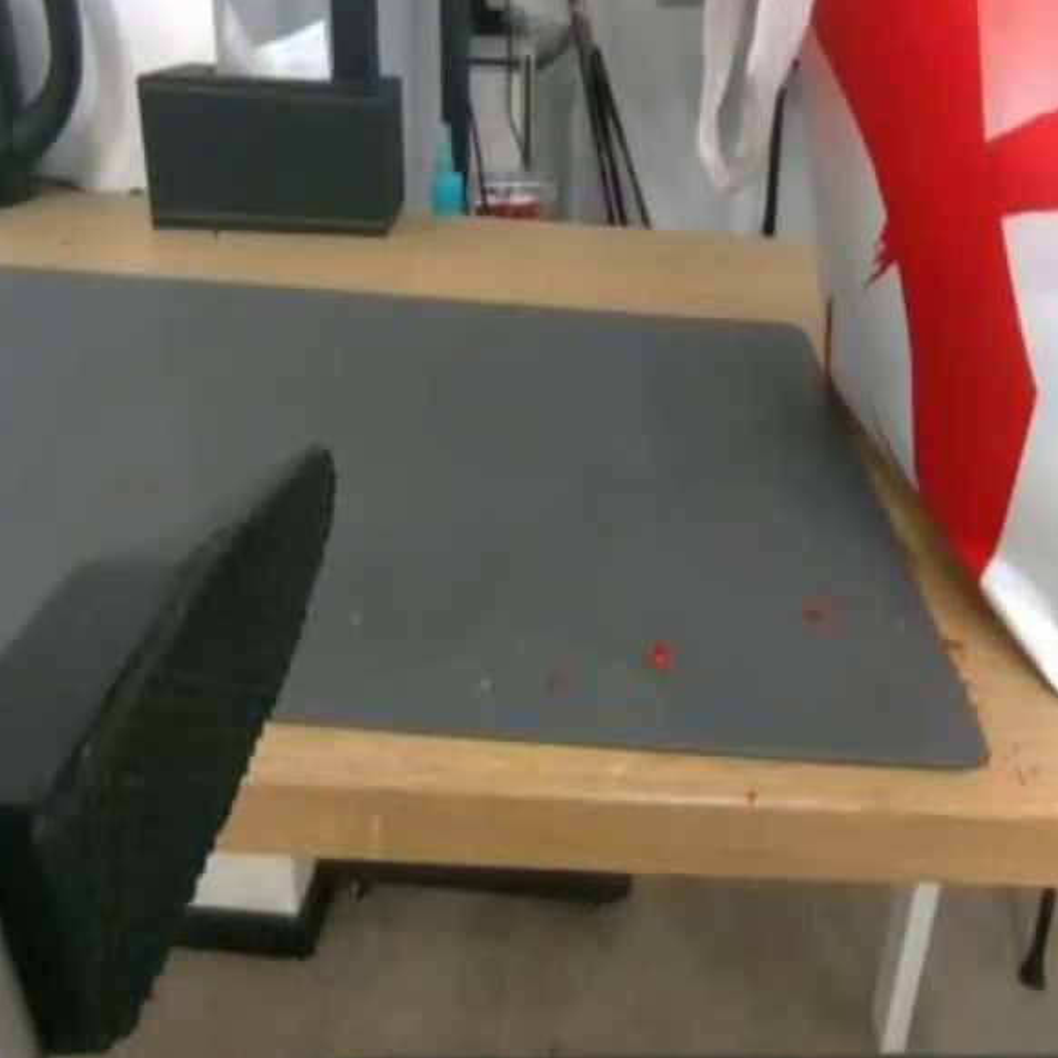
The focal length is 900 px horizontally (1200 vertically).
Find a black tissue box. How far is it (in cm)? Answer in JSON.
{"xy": [245, 152], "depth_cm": 76.3}
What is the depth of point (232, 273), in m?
0.669
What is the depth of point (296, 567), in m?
0.109
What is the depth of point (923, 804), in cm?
27.7
